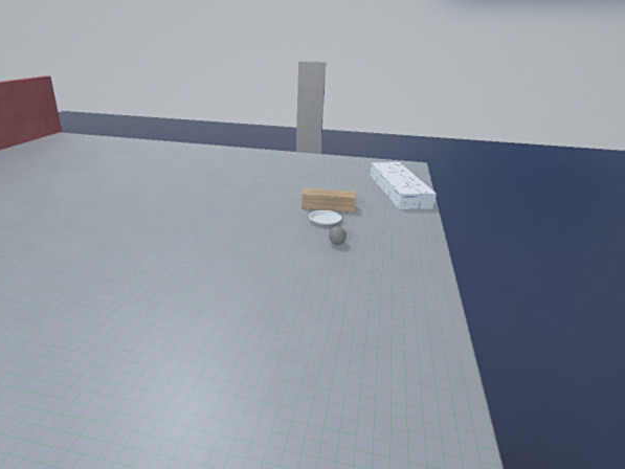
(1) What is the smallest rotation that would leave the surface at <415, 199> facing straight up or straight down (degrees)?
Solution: roughly 88 degrees
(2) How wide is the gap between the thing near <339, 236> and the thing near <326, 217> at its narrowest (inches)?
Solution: roughly 2 inches
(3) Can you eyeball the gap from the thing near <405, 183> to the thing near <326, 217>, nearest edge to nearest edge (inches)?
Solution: roughly 5 inches
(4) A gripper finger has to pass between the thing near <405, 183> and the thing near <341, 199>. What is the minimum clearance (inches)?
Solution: roughly 3 inches
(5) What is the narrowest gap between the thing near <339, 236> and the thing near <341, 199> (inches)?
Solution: roughly 5 inches
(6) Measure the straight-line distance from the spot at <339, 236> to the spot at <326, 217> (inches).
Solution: roughly 5 inches
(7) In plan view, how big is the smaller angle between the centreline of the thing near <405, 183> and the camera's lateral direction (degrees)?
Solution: roughly 81 degrees
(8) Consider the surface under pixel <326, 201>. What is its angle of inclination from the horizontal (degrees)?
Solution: roughly 89 degrees
